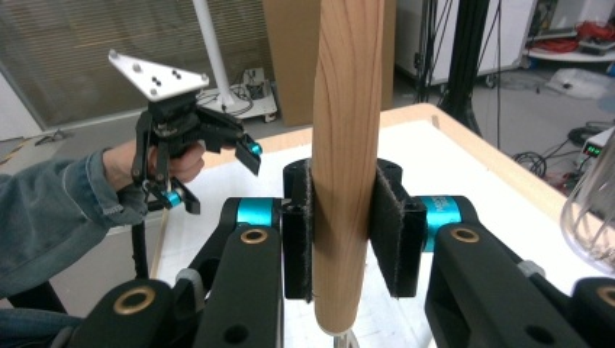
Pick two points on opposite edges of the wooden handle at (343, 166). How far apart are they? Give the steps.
Actual size ≈ 1.7 cm
Edge pixels: (312, 165), (375, 168)
Size in pixels = √((375 - 312)² + (168 - 165)²) = 63 px
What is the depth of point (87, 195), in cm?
41.9
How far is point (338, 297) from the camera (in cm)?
10.8
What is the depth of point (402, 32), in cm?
216.6
